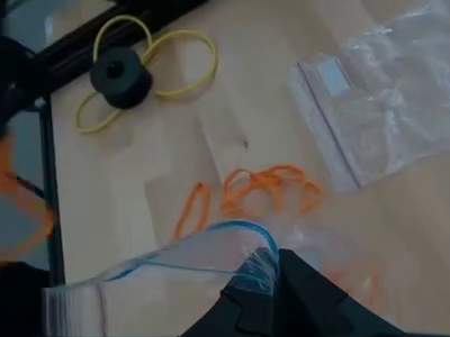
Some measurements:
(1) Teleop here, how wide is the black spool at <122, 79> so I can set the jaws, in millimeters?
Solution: Something like 76 mm.
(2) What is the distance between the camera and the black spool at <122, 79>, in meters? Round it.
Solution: About 0.44 m.
